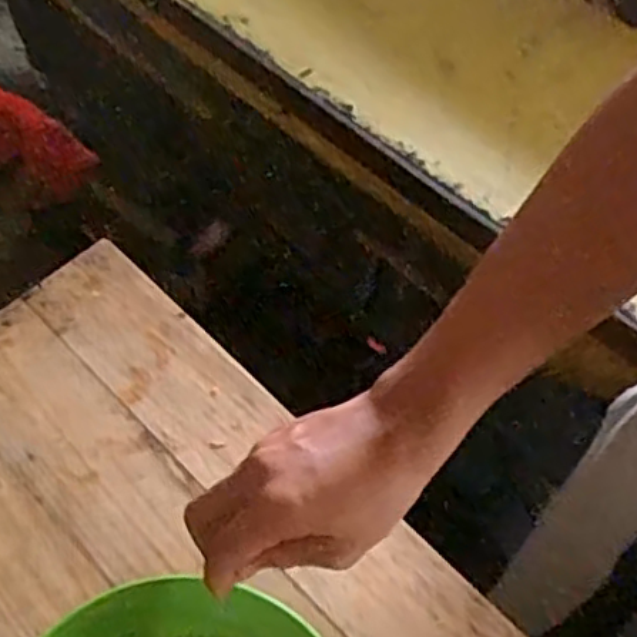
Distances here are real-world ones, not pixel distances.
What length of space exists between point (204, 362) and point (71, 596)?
0.186m

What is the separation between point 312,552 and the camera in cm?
45.9

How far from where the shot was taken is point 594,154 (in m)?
0.458

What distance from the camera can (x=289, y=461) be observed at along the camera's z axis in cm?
45.2

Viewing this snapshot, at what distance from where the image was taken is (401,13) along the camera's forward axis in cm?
91.0

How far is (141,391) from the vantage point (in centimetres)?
60.7

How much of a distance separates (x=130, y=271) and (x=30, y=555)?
0.233 m

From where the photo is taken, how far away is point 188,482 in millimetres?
577

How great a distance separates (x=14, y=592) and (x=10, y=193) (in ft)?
4.067

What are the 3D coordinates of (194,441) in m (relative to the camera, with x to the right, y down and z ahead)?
(-0.087, 0.086, 0.592)

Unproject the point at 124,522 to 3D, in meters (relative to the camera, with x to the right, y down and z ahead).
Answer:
(-0.129, 0.136, 0.560)

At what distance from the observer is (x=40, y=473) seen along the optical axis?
0.571 meters

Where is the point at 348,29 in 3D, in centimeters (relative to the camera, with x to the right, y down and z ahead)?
(2.7, -28.5, 88.6)

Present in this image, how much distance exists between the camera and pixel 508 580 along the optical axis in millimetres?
782

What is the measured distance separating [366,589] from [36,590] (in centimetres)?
21.1

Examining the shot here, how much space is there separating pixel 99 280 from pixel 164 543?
0.217m

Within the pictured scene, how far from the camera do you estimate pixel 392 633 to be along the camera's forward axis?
538mm
